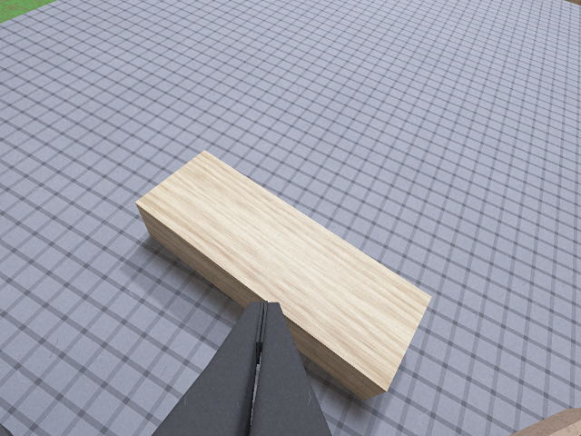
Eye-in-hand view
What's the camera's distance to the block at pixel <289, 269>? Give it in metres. Approximately 0.164 metres
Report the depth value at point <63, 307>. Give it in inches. Approximately 6.8 inches
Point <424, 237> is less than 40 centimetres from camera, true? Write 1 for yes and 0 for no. 1
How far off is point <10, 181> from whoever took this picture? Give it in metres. Approximately 0.212 metres
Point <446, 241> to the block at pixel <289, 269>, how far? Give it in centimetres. Approximately 12.2 centimetres
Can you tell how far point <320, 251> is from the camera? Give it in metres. Approximately 0.172 metres
